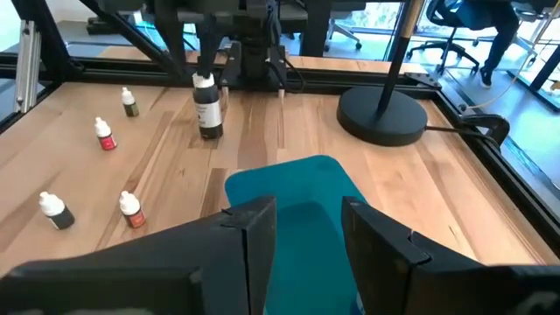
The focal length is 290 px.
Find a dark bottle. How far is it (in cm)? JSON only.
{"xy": [205, 94], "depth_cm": 38.1}
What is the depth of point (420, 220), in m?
0.344
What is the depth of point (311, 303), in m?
0.262
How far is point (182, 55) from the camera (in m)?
0.342
